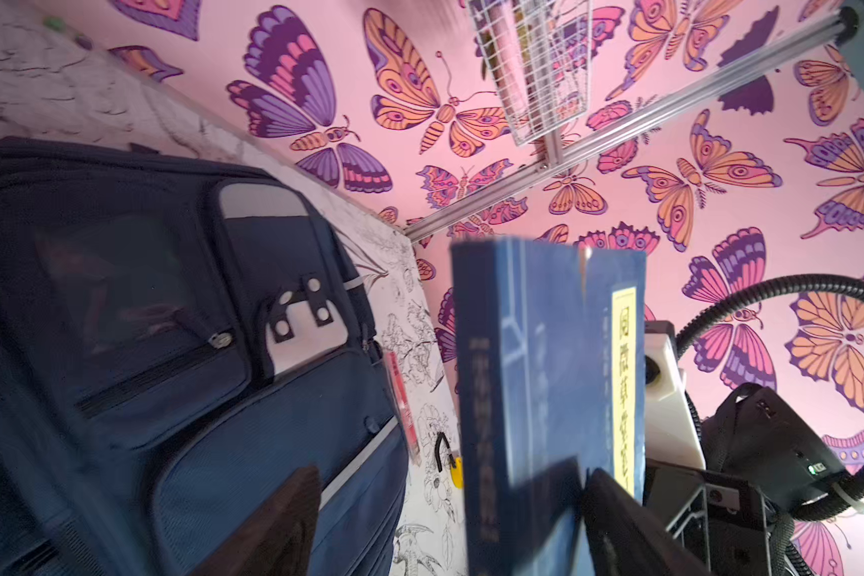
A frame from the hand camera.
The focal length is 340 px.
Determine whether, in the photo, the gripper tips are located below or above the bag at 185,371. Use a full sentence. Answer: In the photo, the gripper tips are below the bag at 185,371.
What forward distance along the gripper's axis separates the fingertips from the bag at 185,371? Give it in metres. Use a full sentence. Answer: The axial distance from the jaws to the bag is 0.136 metres.
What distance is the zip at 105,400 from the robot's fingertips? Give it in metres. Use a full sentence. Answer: The straight-line distance between the gripper tips and the zip at 105,400 is 0.232 metres.
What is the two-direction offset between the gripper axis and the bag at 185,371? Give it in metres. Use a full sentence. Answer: The sideways and vertical offset from the gripper's axis to the bag at 185,371 is 0.188 metres left and 0.068 metres down.
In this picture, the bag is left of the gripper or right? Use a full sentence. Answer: Relative to the end effector, the bag falls on the left.
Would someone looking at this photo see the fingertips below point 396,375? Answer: Yes.
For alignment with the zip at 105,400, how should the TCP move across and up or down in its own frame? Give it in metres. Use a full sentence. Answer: In the tool frame, pointing the fingers straight at the zip at 105,400 calls for a shift of 0.204 metres left and 0.056 metres down.
